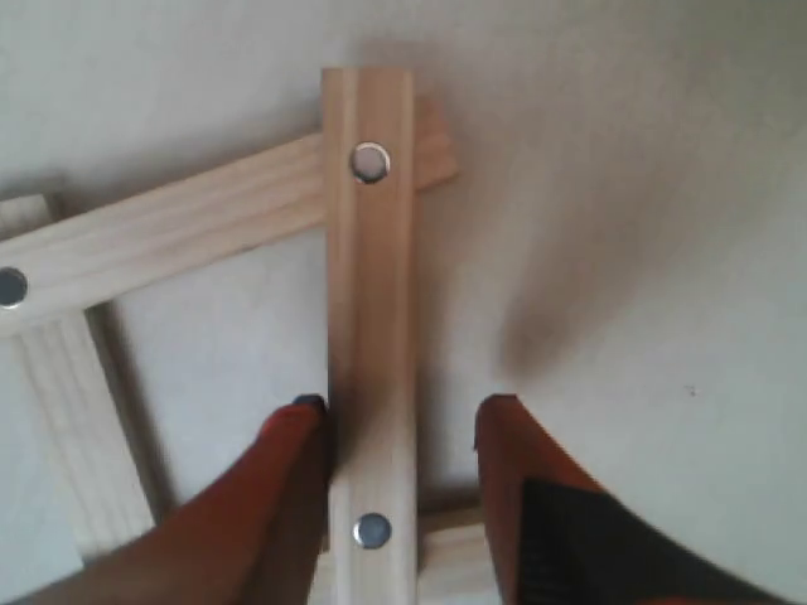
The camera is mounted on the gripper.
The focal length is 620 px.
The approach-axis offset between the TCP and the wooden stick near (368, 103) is 0.01 m.
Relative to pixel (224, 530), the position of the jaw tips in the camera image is higher.
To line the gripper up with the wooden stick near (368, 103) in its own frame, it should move 0.01 m to the left and 0.06 m up.
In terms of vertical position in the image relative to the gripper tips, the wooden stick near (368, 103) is further up.
